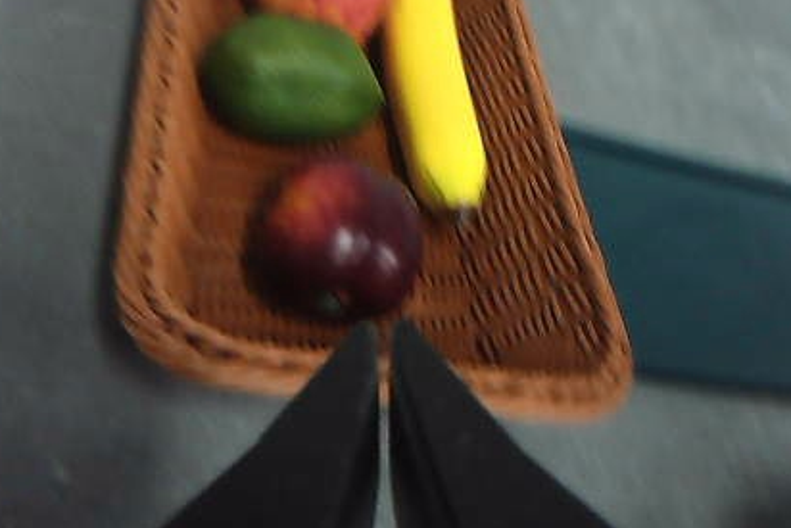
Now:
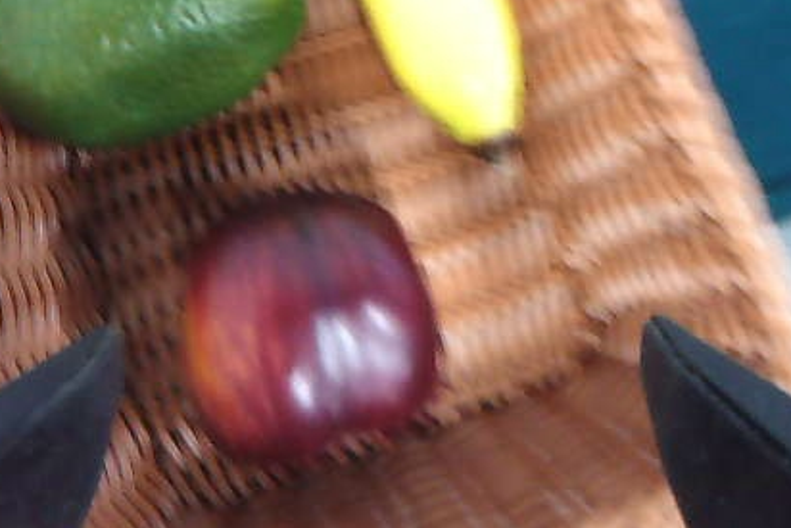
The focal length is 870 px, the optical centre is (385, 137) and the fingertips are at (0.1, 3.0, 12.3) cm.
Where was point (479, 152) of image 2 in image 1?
[450, 216]
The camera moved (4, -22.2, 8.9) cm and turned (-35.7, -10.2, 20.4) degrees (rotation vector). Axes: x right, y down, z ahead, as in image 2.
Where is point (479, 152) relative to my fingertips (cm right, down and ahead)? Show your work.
Match in image 1: (450, 216)
Lens distortion: small
Corrected for the turn = (450, 216) rotated by (35.7, 10.2, -20.4) degrees = (553, -441)
Shift in y = -441 - 152 = -593 px
Pixels from centre = -441 - 137 = -578 px
Depth = (focal length * move down - pixels from centre * move ahead) / shift = (870 * (-22.2) - (-578) * 8.9) / (-593) = (-19314 - (-5144.2)) / (-593) = -14169.8 / (-593) = 23.9 cm
Right of the camera = (x - centre x) * depth / focal length = (479 - 385) * 23.9 / 870 = 2.6 cm
Down from the camera = (y - centre y) * depth / focal length = (152 - 137) * 23.9 / 870 = 0.4 cm
Offset = (right, down, depth) - fingertips = (2.6, 0.4, 23.9) - (0.1, 3.0, 12.3) = (2.5, -2.6, 11.6) cm
Between the fingers? no
